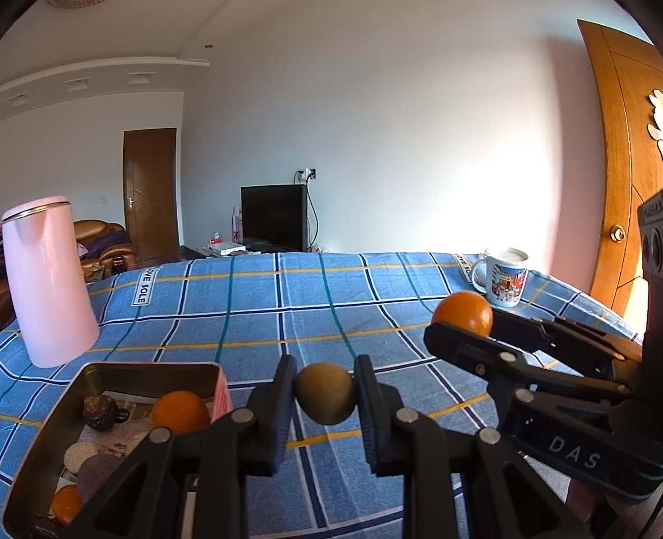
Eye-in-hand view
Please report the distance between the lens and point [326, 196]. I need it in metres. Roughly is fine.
It's about 1.75 metres away.

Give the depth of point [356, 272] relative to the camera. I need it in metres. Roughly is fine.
Roughly 0.48 metres.

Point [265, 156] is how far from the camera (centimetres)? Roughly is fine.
Somewhere near 212 centimetres.

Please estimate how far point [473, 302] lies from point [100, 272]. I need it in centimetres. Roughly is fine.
Roughly 306 centimetres.

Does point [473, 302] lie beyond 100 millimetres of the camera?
Yes.

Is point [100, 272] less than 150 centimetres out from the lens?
No.

